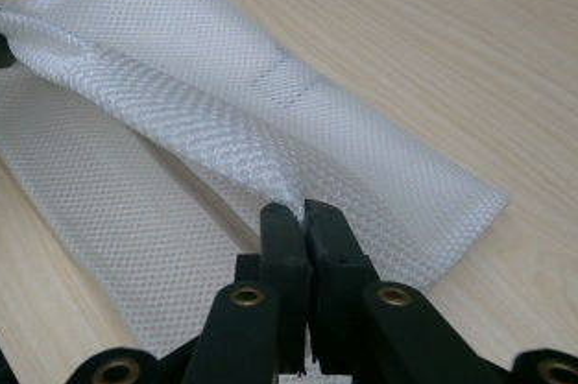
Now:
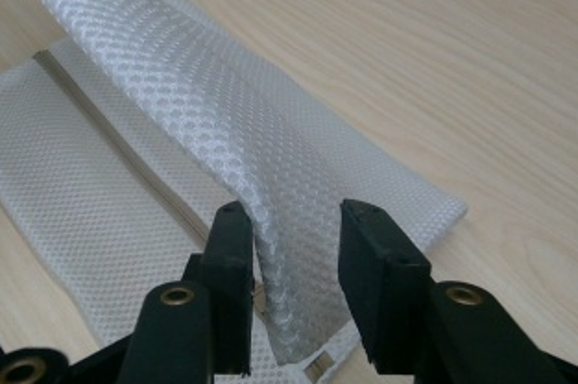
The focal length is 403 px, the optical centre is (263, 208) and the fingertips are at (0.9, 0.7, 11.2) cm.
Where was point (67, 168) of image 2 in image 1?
[93, 159]
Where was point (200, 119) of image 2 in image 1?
[218, 140]
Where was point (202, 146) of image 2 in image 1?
[225, 163]
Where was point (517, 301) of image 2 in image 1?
[552, 338]
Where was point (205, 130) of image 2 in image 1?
[225, 148]
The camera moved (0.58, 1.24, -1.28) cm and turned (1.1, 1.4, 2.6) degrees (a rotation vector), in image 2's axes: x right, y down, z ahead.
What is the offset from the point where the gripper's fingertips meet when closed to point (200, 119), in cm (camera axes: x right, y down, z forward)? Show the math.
Same point in image 1: (218, 140)
Lens distortion: small
With the camera's turn undone = (218, 140) rotated by (-1.1, -1.4, -2.6) degrees = (205, 150)
Shift in y = 150 - 119 = 31 px
Pixels from centre = 150 - 208 = -58 px
Depth = (focal length * move down - pixels from centre * move ahead) / shift = (403 * 1.24 - (-58) * (-1.28)) / 31 = (499.72 - 74.24) / 31 = 425.48 / 31 = 13.7 cm
Right of the camera = (x - centre x) * depth / focal length = (200 - 263) * 13.7 / 403 = -2.1 cm
Down from the camera = (y - centre y) * depth / focal length = (119 - 208) * 13.7 / 403 = -3.0 cm
Offset = (right, down, depth) - fingertips = (-2.1, -3.0, 13.7) - (0.9, 0.7, 11.2) = (-3.0, -3.7, 2.5) cm
Would closing now pinch that exact spot? no
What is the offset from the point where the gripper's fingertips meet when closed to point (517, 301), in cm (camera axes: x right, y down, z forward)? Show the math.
Same point in image 1: (552, 338)
Lens distortion: small
With the camera's turn undone = (552, 338) rotated by (-1.1, -1.4, -2.6) degrees = (545, 331)
Shift in y = 331 - 301 = 30 px
Pixels from centre = 331 - 208 = 123 px
Depth = (focal length * move down - pixels from centre * move ahead) / shift = (403 * 1.24 - 123 * (-1.28)) / 30 = (499.72 - (-157.44)) / 30 = 657.16 / 30 = 21.9 cm
Right of the camera ≈ 14.0 cm
Down from the camera ≈ 5.1 cm
Offset = (right, down, depth) - fingertips = (14.0, 5.1, 21.9) - (0.9, 0.7, 11.2) = (13.1, 4.4, 10.7) cm
Would closing now pinch that exact spot? no
